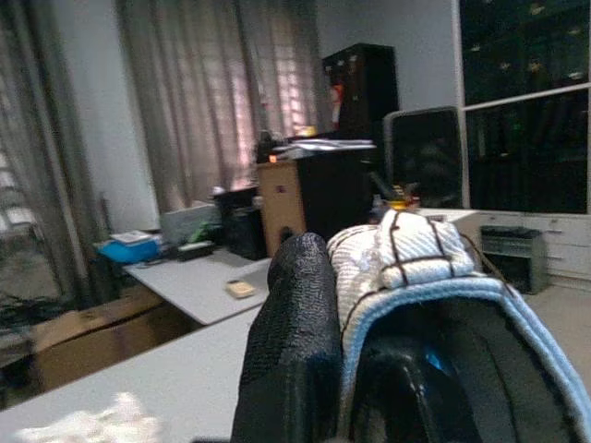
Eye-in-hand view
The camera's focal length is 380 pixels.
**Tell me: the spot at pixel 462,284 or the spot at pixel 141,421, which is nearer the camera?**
The spot at pixel 462,284.

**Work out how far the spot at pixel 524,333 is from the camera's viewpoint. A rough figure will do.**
7 cm.

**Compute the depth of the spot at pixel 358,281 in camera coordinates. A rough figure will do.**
7 cm.

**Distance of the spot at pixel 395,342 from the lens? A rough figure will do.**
6 cm.

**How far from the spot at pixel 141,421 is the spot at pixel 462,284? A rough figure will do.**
61 cm.

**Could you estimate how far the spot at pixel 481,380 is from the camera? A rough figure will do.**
8 cm.

